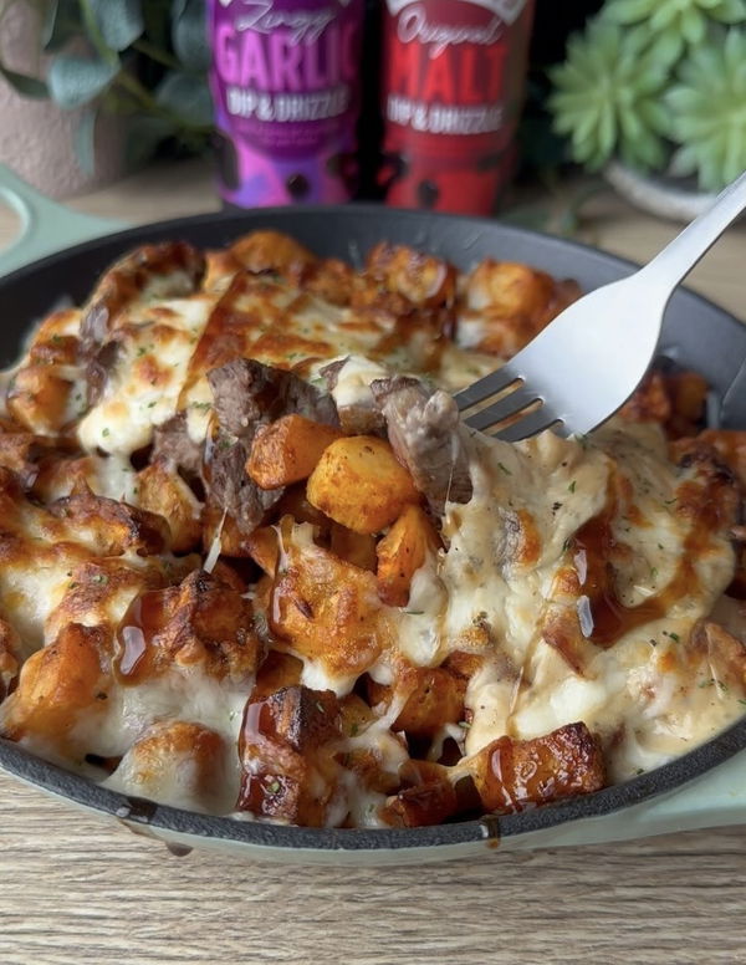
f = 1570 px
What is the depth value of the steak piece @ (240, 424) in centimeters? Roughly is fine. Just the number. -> 38
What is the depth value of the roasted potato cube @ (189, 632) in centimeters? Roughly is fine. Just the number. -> 36
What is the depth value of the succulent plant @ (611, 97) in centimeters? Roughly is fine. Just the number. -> 65
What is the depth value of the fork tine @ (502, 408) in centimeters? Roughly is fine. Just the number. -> 40
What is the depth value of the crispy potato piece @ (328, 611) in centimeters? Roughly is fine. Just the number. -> 36
